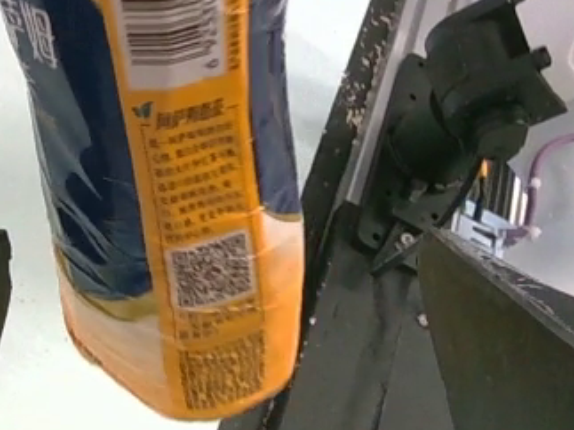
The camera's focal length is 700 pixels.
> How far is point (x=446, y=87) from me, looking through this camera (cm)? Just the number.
45.3
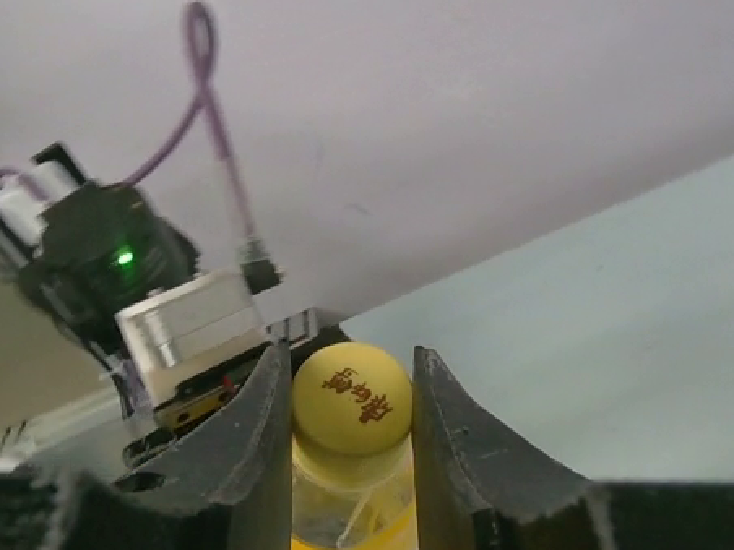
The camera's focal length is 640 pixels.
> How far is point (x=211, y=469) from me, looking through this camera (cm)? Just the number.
7.8
